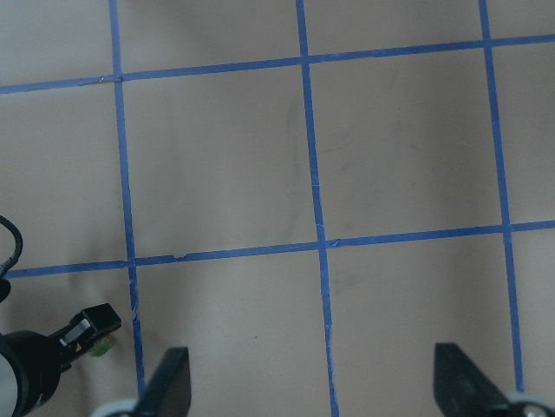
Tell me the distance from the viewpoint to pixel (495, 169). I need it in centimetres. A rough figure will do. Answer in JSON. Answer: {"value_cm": 51}
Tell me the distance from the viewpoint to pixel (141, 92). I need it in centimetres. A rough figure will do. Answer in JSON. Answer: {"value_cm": 52}
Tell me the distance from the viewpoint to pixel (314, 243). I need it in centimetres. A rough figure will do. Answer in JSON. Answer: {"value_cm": 51}
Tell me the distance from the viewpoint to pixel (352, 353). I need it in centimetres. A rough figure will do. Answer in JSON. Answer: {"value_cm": 51}
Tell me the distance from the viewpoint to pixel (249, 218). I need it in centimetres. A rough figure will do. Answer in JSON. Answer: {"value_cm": 52}
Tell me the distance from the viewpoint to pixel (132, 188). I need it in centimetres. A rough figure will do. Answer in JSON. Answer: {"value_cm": 52}
